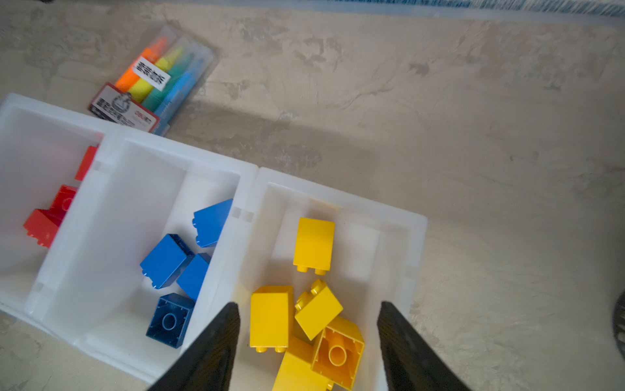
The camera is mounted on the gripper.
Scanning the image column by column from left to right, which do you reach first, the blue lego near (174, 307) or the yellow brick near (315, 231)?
The blue lego.
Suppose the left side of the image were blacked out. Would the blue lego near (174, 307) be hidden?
Yes.
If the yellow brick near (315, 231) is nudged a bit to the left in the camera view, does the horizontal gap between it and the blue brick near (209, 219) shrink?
Yes.
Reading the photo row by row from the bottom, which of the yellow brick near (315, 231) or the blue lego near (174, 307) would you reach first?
The blue lego.
